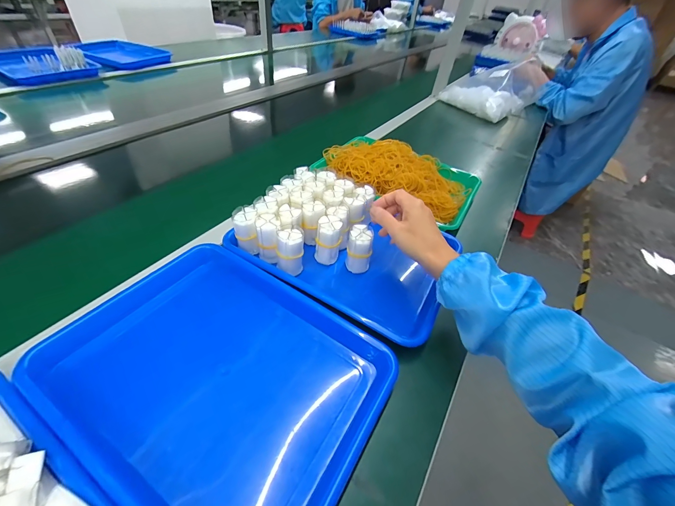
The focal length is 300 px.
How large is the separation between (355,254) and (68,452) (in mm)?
355

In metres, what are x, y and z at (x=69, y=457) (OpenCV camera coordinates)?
(-0.226, 0.172, 0.249)

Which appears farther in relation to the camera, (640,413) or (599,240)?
(599,240)

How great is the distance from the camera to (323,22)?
202.9 cm

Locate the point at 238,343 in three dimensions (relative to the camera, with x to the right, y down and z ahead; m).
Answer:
(-0.127, 0.116, 0.381)

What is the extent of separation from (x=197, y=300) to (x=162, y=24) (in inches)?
90.35

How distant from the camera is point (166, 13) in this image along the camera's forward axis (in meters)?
1.858

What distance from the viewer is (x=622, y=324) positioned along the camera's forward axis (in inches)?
54.32

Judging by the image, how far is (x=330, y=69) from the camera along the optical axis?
2.350 metres

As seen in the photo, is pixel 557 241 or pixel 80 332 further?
pixel 557 241

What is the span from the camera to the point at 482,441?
821 mm

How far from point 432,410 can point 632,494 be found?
166 millimetres

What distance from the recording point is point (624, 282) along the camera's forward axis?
1.483 meters

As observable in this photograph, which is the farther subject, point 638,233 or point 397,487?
point 638,233

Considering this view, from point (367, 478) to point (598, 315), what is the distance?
1.673 m

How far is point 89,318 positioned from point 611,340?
6.411 ft

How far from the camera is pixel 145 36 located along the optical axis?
185.3 centimetres

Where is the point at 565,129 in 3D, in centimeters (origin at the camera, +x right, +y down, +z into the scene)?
(95.9, -51.8, 124.6)

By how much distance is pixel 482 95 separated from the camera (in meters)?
1.022

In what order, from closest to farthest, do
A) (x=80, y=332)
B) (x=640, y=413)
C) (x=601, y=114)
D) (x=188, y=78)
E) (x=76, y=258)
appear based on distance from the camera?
(x=640, y=413)
(x=80, y=332)
(x=76, y=258)
(x=601, y=114)
(x=188, y=78)

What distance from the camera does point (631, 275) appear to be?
4.985 ft

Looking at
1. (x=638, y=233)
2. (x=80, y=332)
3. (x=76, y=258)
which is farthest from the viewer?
(x=638, y=233)

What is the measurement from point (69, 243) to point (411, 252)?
103.7 cm
